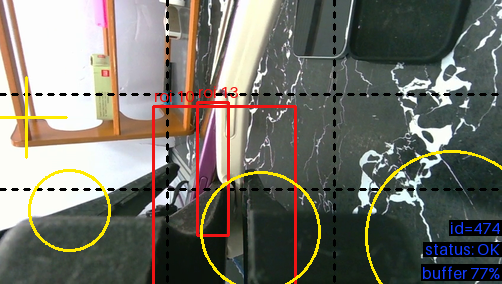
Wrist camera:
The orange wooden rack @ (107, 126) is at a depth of 49.7 centimetres.
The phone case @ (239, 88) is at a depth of 9.5 centimetres.
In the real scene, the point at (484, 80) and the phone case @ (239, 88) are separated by 15.1 centimetres, point to point.
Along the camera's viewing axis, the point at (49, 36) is 53.5 centimetres out.
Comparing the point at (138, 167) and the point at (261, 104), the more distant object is the point at (138, 167).
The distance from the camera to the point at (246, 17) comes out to 8.3 centimetres.
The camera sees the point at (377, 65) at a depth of 20.2 centimetres.
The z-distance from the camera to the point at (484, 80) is 14.8 centimetres.
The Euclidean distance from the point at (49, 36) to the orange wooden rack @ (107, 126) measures 24.5 centimetres.
